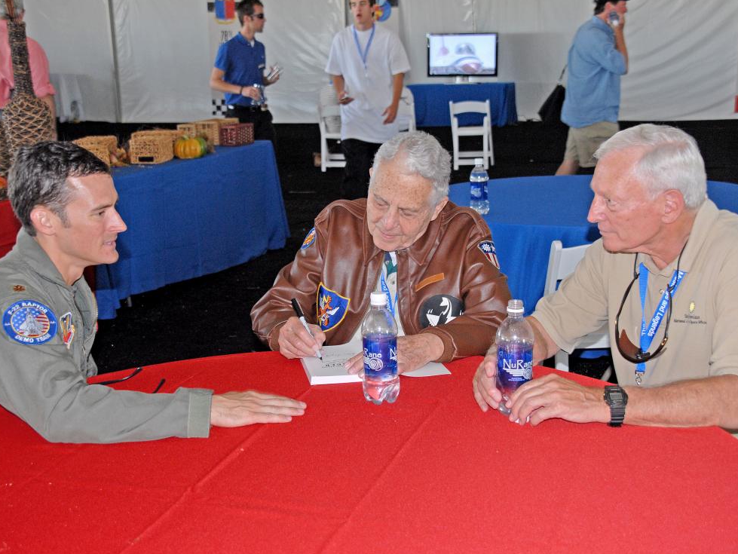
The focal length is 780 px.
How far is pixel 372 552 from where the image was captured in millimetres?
1117

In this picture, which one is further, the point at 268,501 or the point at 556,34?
the point at 556,34

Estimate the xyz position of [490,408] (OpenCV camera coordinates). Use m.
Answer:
(0.25, 0.27, 1.58)

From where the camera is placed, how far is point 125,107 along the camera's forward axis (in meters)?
14.7

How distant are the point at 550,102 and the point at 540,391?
10.6 m

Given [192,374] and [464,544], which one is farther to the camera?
[192,374]

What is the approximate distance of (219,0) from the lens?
13.5 meters

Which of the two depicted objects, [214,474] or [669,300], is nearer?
[214,474]

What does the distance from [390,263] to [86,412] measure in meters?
0.98

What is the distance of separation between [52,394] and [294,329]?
61 cm

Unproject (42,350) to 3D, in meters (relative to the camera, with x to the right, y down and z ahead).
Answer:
(-0.63, 0.14, 1.50)

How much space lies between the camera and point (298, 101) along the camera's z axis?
45.9 ft

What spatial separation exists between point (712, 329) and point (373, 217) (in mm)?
889

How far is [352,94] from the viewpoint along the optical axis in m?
5.74

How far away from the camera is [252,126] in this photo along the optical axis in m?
5.69

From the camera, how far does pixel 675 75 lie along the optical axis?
12.7 metres

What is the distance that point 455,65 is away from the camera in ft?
40.3

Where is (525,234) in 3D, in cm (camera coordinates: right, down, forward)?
(65, -18, 321)

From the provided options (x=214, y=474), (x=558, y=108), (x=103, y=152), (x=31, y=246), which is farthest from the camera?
(x=558, y=108)

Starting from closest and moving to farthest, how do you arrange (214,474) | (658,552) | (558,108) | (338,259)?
(658,552) → (214,474) → (338,259) → (558,108)

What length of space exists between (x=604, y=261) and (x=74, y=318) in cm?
128

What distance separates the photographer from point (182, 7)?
45.2 ft

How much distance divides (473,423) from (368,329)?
375mm
